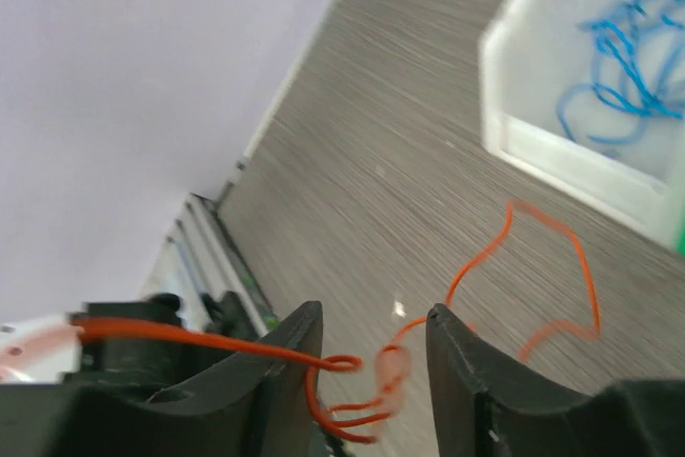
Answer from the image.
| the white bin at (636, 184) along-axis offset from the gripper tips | 7.0 centimeters |
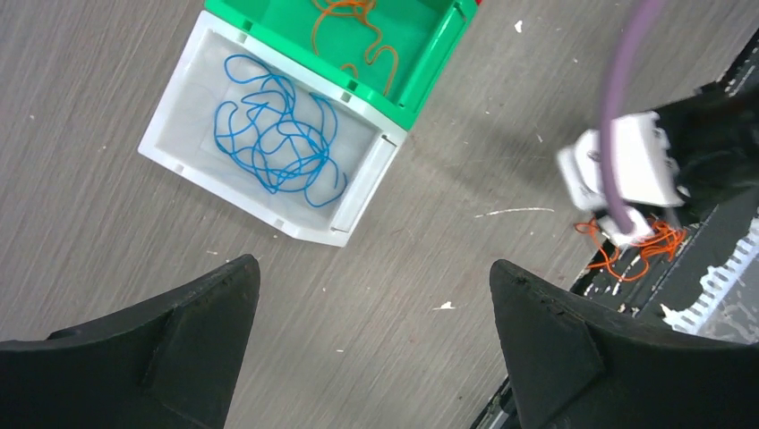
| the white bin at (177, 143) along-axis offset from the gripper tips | 17.5 centimeters |
